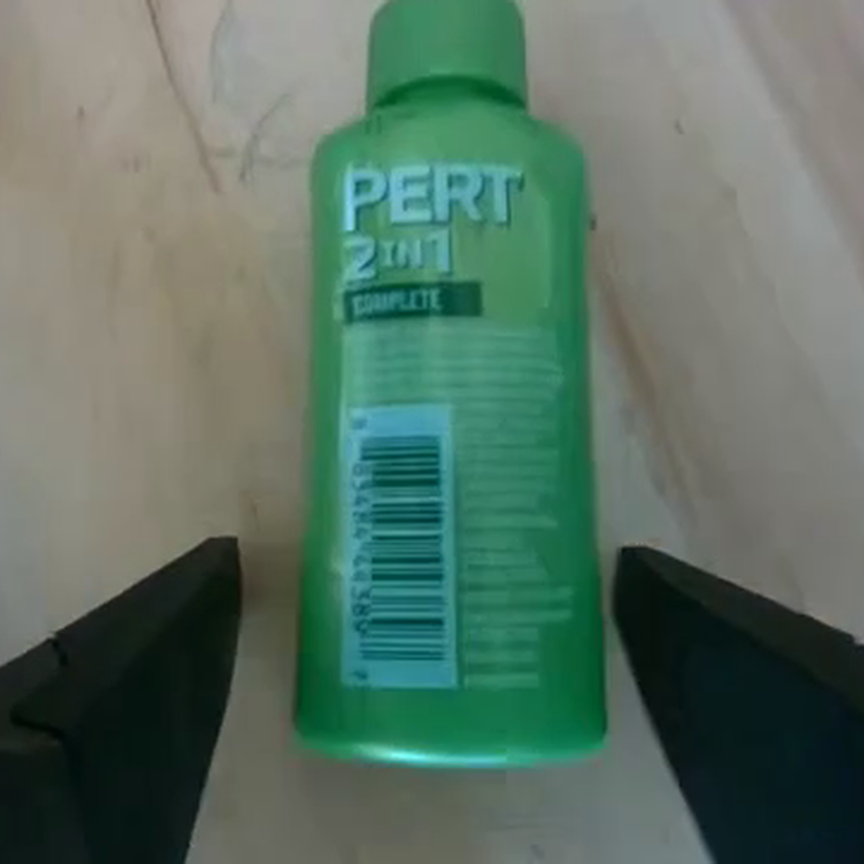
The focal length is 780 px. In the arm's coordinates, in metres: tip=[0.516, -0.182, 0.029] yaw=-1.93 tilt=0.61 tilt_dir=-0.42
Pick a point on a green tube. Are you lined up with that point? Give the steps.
Green tube: at (452, 603)
Spot straight below the gripper: (431, 574)
Offset right in the image: about -0.001 m
Offset up in the image: about -0.006 m
Image right, in the arm's axes = (cos(yaw), sin(yaw)) = (cos(-1.93), sin(-1.93)) = (-0.352, -0.936)
Image up, in the arm's axes = (-sin(yaw), cos(yaw)) = (0.936, -0.352)
Move = offset right * image right + offset up * image up = -0.001 * (-0.352, -0.936) + (-0.006) * (0.936, -0.352) = (-0.005, 0.003) m
Goal = tip + move = (0.516, -0.182) + (-0.005, 0.003) = (0.511, -0.179) m
Length of the move = sqrt((-0.005)^2 + 0.003^2) = 0.006 m
Lined up (within 0.02 m)? 0.006 < 0.02, so yes
